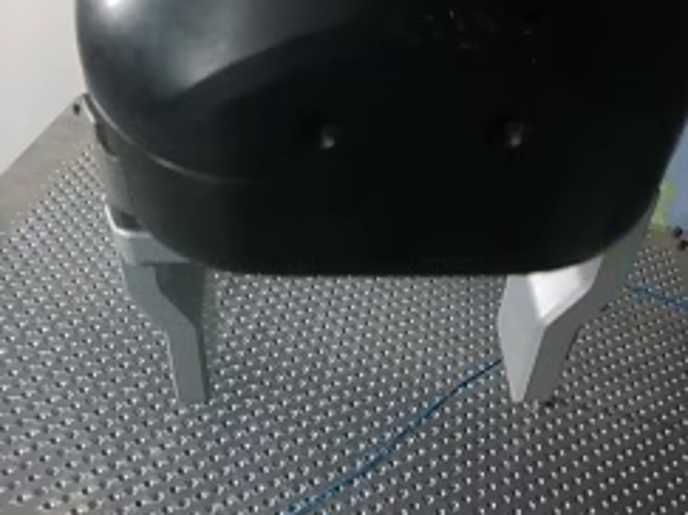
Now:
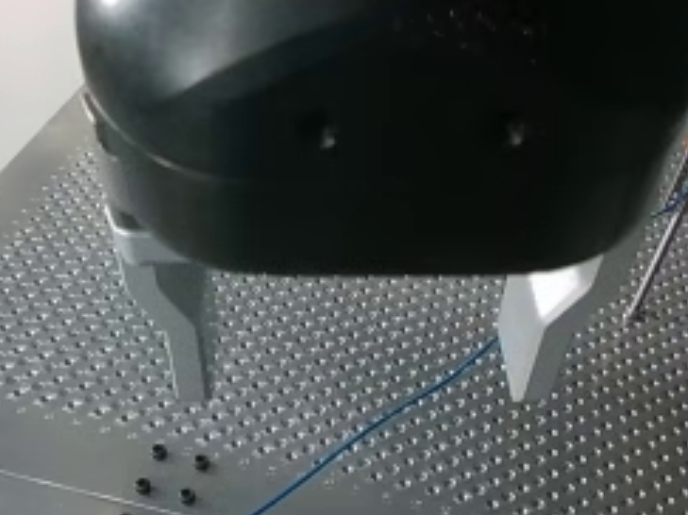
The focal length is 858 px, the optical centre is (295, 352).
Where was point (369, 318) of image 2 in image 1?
[294, 402]
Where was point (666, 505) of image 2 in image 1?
out of view
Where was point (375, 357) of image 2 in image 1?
[298, 442]
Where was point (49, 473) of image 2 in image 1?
out of view
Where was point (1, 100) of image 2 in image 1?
out of view
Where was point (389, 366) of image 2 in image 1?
[312, 451]
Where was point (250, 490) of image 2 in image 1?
out of view
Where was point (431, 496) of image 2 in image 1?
out of view
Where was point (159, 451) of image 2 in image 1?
out of view
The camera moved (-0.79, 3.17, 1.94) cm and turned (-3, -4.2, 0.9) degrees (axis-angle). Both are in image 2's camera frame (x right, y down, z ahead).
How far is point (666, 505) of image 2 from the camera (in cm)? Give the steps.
In image 1: out of view, so can't triangulate
Depth by eye ≈ 59.6 cm
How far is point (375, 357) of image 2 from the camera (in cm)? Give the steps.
In image 1: (298, 442)
Lens distortion: small
Corrected for the turn = (298, 442) rotated by (3, 4.2, -0.9) degrees = (362, 396)
Parallax in y = 396 - 357 = 39 px
Pixels from centre = 396 - 352 = 44 px
Depth = (focal length × move down - pixels from centre × move ahead) / parallax = (858 × 3.17 - 44 × 1.94) / 39 = (2719.86 - 85.36) / 39 = 2634.5 / 39 = 67.6 cm
